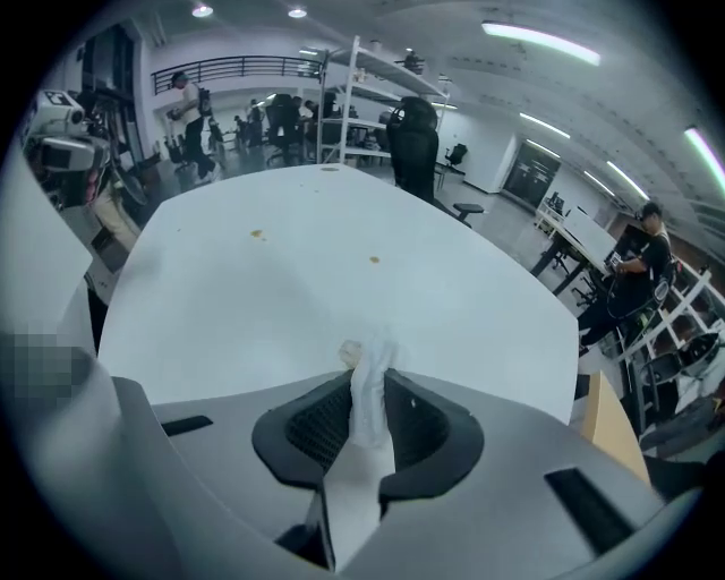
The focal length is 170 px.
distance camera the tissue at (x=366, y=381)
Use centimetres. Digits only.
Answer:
10
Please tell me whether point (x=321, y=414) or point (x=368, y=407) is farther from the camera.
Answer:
point (x=368, y=407)
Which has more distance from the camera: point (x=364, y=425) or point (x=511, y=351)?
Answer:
point (x=511, y=351)
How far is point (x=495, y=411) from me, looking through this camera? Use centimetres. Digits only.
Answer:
10
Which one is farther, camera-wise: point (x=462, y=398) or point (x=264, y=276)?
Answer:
point (x=264, y=276)
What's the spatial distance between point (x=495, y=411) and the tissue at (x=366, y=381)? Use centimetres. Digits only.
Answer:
11
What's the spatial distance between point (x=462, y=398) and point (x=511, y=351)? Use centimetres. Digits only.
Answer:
8
